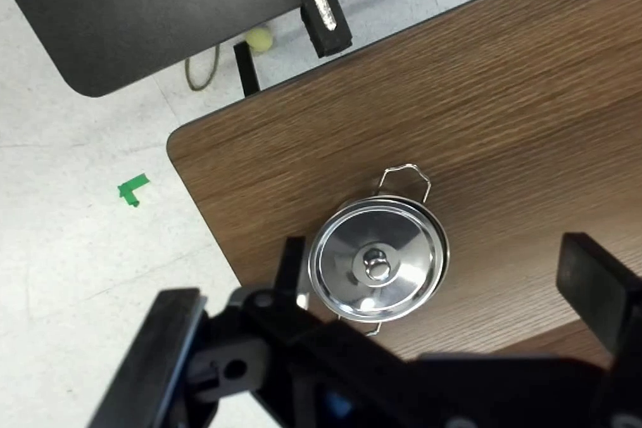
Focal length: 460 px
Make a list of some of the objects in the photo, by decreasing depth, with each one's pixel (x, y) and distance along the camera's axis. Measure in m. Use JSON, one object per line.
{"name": "green tape", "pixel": [126, 189], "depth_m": 1.083}
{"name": "yellow round object", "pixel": [259, 39], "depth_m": 0.988}
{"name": "silver metal pot", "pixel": [380, 258], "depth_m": 0.353}

